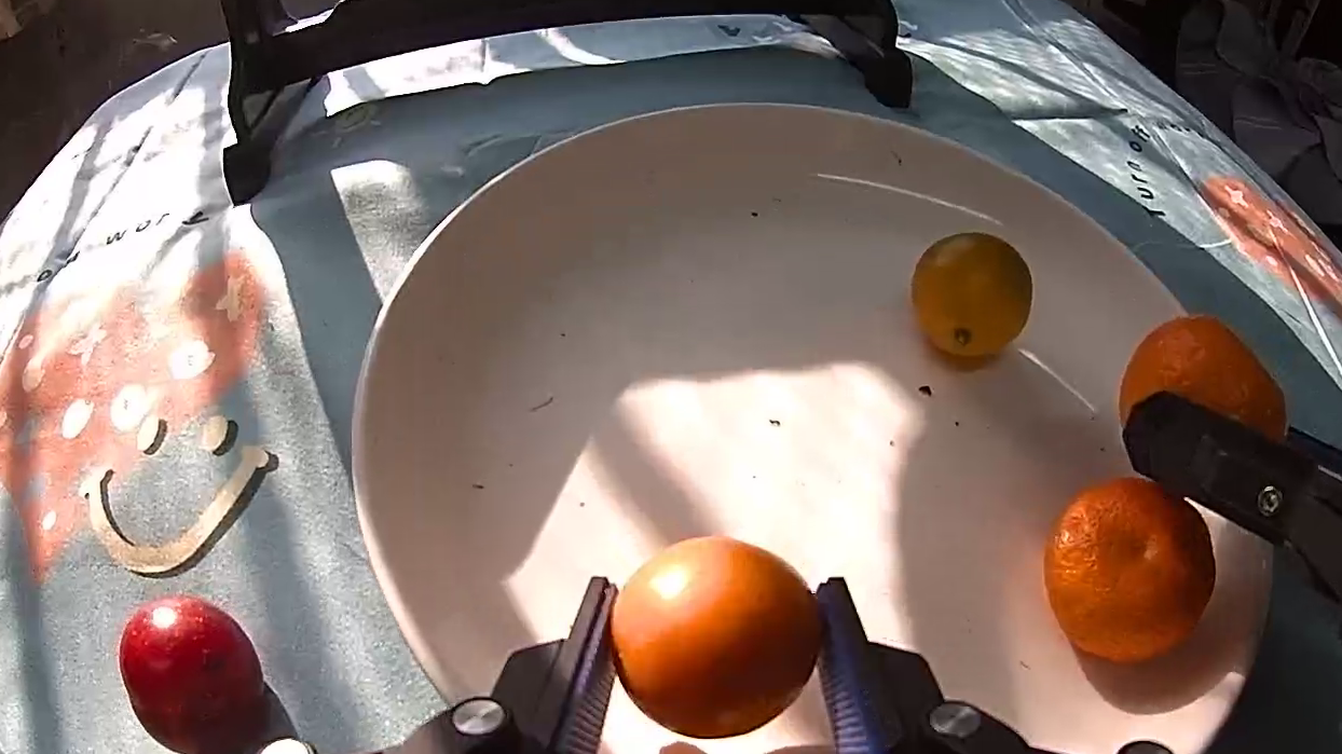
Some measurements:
Any idea how wide the smooth orange at (716, 628) is? ~0.034 m
What distance is the smaller orange fruit at (1131, 570) from the camera at? ~0.126 m
How far is the red fruit at (189, 662) located from the white plate at (657, 336)? ~0.156 m
Which is further into the scene, the white plate or the red fruit at (189, 662)? the white plate
